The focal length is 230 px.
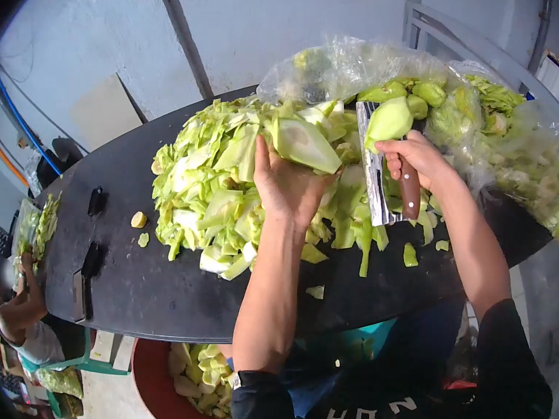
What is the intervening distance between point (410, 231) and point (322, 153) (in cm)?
21.6

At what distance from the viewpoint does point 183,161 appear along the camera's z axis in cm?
42.2

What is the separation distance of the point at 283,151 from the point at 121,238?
48.6 cm

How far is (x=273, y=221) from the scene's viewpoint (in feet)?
0.923

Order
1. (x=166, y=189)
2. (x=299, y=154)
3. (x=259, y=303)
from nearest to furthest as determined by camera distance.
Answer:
(x=259, y=303) < (x=299, y=154) < (x=166, y=189)

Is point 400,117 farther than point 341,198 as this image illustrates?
No

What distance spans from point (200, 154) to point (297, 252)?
266mm

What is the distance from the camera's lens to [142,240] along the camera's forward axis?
1.509ft

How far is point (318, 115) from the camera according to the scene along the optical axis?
41.6 cm

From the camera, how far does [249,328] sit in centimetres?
26.6

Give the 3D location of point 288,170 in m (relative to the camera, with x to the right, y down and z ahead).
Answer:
(0.012, -0.053, 0.308)

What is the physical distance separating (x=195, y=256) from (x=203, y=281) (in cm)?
5.5

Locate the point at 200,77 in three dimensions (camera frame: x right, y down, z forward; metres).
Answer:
(-0.498, -0.801, 1.145)

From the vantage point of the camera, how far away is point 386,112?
304 millimetres

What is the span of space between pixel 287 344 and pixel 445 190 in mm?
321

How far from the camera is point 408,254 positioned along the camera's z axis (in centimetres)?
33.7

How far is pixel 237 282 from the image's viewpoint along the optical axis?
1.243 ft

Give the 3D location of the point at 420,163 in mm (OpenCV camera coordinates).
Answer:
(198, -66, 268)

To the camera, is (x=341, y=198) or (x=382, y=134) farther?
(x=341, y=198)

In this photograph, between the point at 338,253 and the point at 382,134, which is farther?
the point at 338,253

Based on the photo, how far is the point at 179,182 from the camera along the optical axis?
43.2cm

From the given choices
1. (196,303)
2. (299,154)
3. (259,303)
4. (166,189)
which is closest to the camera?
(259,303)

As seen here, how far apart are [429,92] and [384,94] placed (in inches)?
4.97
